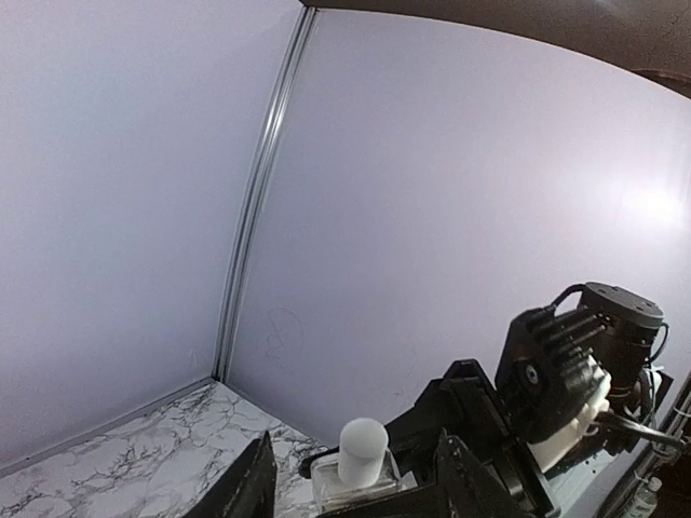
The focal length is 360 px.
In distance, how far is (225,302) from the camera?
84.9cm

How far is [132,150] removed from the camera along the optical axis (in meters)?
0.498

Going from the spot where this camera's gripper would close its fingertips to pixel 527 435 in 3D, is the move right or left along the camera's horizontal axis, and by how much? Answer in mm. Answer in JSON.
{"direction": "right", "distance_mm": 66}

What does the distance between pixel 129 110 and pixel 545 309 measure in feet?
1.979

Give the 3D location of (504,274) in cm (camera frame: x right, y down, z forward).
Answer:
(27.4, 1.6, 61.9)

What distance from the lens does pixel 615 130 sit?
1.657 ft

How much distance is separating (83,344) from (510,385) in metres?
0.662

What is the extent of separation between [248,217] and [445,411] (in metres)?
0.726

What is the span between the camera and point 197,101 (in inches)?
22.70

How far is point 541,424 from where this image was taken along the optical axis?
10.8 centimetres

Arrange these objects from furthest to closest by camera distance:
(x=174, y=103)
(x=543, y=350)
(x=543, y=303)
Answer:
(x=543, y=303)
(x=174, y=103)
(x=543, y=350)

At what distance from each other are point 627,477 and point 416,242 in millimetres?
691

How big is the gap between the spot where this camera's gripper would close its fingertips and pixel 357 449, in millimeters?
15

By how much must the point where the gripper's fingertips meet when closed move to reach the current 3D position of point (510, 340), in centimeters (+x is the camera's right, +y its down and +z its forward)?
(5.7, -2.6, 3.0)

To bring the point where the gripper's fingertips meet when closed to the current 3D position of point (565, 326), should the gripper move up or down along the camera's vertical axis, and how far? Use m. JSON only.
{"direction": "up", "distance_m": 0.033}

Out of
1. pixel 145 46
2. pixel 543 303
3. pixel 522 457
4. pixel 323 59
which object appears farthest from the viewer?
pixel 323 59

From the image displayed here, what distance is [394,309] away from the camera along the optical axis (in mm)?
708

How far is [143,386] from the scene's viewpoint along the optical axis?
66.9cm

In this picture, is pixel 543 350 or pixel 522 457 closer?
pixel 543 350

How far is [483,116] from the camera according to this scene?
602 mm

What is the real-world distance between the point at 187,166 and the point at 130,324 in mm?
319

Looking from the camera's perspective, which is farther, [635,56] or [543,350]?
[635,56]

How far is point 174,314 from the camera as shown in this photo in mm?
709

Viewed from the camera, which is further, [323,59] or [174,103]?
[323,59]

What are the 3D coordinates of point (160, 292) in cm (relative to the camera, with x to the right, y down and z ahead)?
(-38.3, 5.4, 65.7)

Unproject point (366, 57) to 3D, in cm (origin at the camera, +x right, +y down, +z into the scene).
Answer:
(2.9, -43.4, 67.7)

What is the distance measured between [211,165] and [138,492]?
2.047ft
